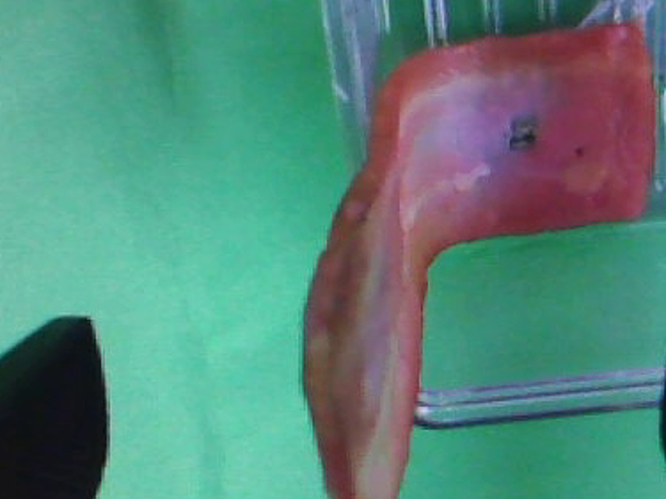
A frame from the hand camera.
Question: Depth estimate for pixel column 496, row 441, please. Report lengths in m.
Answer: 0.216 m

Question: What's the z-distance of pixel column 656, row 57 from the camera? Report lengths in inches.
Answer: 6.6 in

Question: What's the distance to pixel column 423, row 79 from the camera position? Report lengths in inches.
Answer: 6.4 in

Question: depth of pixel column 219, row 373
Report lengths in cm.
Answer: 20.9 cm

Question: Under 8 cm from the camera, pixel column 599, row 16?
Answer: Nope

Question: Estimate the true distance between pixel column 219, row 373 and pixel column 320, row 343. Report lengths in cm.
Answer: 11.2 cm

